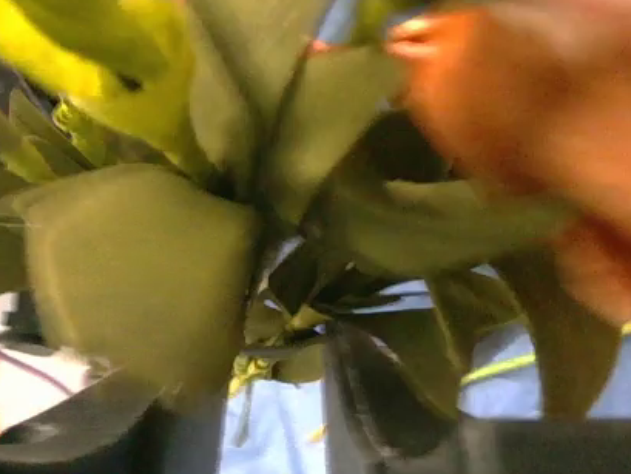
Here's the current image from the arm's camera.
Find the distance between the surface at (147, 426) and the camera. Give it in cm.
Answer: 7.5 cm
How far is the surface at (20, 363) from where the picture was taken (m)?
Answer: 0.975 m
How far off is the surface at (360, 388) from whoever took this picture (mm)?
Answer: 90 mm
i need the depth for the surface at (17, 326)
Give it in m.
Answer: 0.619 m
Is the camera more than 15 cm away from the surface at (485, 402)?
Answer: yes
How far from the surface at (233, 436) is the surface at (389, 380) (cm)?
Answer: 47.4 cm
